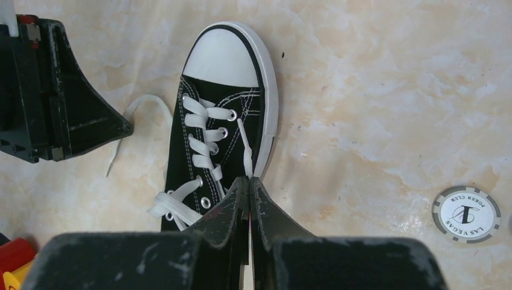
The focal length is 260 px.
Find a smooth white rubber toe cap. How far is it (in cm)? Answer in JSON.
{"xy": [219, 63], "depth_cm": 20.7}
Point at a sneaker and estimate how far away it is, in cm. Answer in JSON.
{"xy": [224, 120], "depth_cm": 21.0}
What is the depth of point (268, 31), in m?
0.237
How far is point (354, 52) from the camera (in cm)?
21.5
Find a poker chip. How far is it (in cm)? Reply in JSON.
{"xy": [466, 215], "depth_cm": 18.4}
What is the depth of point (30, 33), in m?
0.163
